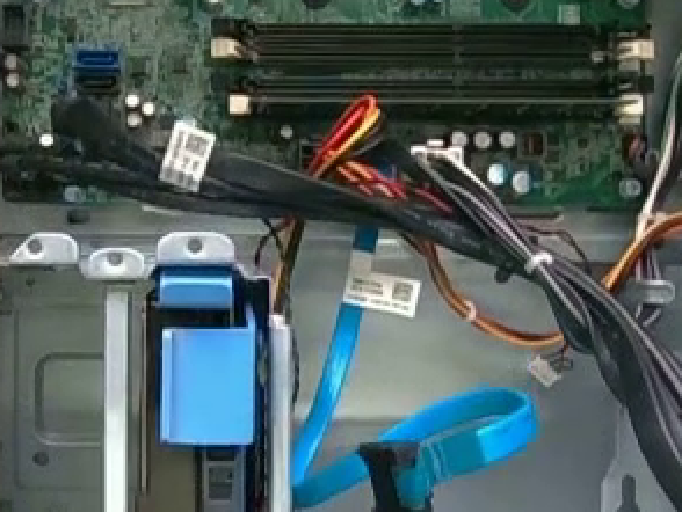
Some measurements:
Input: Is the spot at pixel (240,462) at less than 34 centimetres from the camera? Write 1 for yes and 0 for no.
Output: 1
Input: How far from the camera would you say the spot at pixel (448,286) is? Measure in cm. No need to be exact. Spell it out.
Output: Thirty-four centimetres
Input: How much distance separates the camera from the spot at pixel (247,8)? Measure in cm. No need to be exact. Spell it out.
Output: Thirty-five centimetres
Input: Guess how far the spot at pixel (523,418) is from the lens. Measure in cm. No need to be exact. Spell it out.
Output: Twenty-one centimetres
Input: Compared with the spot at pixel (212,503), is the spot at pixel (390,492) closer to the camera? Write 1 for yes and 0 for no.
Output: 1
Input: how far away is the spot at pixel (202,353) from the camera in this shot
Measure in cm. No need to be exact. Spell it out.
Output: Twenty-one centimetres
